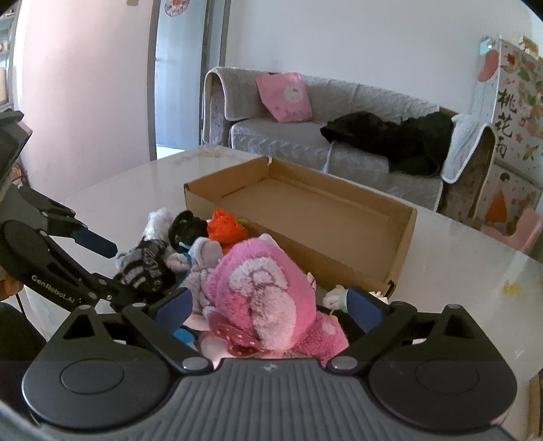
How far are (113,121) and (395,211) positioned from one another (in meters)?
1.60

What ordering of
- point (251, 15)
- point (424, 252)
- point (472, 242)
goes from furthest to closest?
point (251, 15)
point (472, 242)
point (424, 252)

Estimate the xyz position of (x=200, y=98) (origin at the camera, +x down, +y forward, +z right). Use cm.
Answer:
(-121.4, 201.0, -63.4)

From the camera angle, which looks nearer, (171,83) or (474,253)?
(474,253)

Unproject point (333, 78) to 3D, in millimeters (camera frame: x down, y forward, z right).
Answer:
(-1130, 1577, 466)

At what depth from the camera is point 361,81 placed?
1.51 m

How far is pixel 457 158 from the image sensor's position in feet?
2.84

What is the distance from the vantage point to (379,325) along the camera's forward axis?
0.07m

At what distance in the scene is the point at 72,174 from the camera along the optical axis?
3.744 ft

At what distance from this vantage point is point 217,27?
1.63 meters

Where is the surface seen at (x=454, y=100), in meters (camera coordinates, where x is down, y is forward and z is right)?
(-0.916, 1.233, 1.286)

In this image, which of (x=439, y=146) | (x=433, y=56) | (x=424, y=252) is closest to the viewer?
(x=424, y=252)

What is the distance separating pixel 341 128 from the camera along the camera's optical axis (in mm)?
1191

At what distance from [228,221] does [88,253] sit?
0.23 metres

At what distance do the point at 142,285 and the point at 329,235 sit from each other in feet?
0.93

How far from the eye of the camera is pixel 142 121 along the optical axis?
1432 mm

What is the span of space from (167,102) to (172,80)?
23.3 cm

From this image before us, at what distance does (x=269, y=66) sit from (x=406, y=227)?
6.304 feet

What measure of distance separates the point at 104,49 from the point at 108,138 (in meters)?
0.58

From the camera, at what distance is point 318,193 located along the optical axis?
499 mm

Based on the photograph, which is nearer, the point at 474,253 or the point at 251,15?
the point at 474,253

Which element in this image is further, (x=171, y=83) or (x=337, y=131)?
(x=171, y=83)

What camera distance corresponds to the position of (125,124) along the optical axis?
4.345ft
